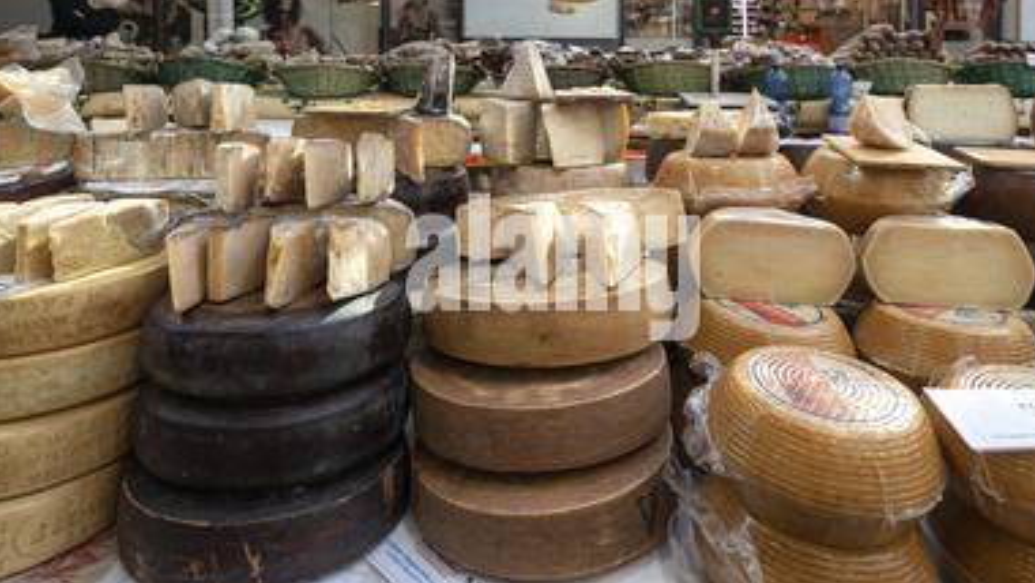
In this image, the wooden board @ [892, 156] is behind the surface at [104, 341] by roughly 0.27 meters.
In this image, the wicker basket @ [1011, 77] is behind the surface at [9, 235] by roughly 1.65 meters.
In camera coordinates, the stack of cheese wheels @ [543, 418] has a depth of 1.43 meters.
